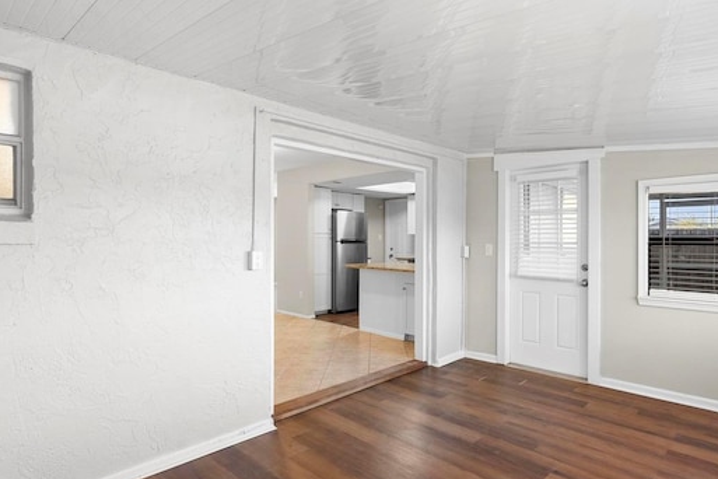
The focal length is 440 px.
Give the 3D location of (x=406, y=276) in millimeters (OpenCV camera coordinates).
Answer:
(628, 486, 5660)

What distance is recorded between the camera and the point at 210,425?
280cm

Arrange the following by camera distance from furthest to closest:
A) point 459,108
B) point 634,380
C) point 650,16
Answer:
point 634,380 → point 459,108 → point 650,16

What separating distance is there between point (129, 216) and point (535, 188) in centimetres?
366

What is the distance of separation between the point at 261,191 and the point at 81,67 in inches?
44.9

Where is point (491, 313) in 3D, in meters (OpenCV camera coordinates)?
(1.46, 0.80, 4.69)

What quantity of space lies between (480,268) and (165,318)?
328cm

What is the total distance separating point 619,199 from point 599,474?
96.1 inches

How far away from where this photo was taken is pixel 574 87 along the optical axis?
251 centimetres

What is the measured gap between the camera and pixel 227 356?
2885mm

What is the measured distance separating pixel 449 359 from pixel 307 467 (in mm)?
2462

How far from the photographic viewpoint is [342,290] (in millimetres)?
7849

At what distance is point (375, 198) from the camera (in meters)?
9.42

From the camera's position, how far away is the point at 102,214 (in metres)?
2.41

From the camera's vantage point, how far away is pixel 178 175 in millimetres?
2674

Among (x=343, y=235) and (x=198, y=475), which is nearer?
(x=198, y=475)

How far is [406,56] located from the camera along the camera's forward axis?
221 cm

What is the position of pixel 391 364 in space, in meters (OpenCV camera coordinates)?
(0.34, 1.31, 4.54)

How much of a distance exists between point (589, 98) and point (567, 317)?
2.33 metres

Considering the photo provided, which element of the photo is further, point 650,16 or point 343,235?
point 343,235

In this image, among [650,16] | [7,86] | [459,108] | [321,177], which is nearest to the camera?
[650,16]

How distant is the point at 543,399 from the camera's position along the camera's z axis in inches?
140

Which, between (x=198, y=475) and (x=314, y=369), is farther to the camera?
(x=314, y=369)
